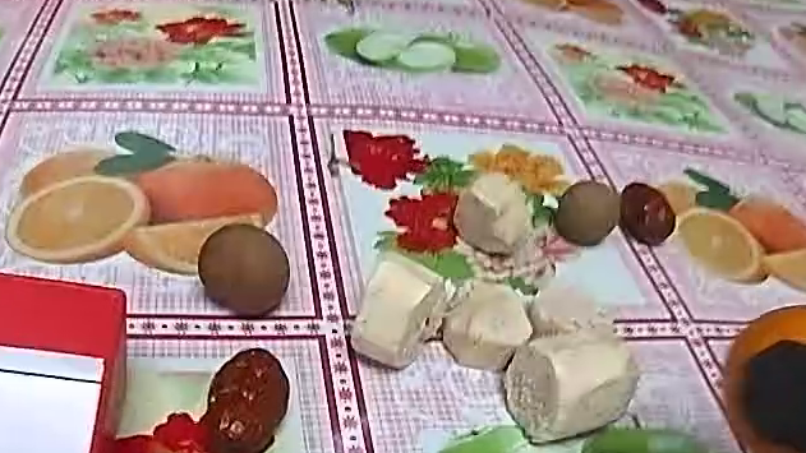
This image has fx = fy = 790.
Input: If you swept your gaze across the photo from one side edge to the other, which edge, right or left, should you start from to reach the round brown fruit seen at (243, 267) as early as possible?
Output: Left
Input: If this photo were flipped top-to-bottom, on which side would the round brown fruit seen at (243, 267) appear, right or left?
Output: Left
